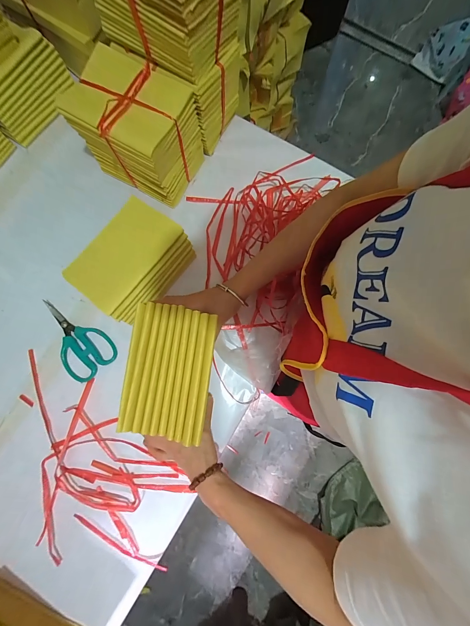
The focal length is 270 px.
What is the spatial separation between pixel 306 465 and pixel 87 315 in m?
1.221

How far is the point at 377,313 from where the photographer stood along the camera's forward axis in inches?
7.65

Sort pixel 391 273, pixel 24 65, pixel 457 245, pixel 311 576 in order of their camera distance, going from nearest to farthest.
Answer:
pixel 457 245 → pixel 391 273 → pixel 311 576 → pixel 24 65

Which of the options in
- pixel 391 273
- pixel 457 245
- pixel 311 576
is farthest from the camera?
pixel 311 576

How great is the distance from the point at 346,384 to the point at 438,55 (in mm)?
2454

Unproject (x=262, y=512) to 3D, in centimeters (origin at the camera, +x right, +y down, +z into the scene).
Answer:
(3.4, 23.9, 32.0)

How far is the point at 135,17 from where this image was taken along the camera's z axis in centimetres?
33.8

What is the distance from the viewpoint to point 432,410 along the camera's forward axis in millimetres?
157

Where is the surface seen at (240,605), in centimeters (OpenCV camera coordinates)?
(2.6, 131.8, 120.0)

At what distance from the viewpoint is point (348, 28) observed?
5.637 ft

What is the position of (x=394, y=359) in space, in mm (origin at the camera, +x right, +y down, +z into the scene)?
(106, 31, 177)

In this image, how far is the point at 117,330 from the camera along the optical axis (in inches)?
18.24

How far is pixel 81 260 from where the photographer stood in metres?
0.397

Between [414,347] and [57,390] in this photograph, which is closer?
[414,347]

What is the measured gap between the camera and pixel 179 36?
31.8cm

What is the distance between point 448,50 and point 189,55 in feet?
7.160

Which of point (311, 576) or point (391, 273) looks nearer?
point (391, 273)

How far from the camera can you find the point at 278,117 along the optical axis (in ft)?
4.471

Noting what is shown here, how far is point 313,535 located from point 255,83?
4.025 ft

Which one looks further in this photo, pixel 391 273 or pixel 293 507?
pixel 293 507

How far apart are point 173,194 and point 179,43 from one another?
0.636 feet

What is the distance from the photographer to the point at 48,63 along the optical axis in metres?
0.476

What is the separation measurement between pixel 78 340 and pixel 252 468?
42.80 inches
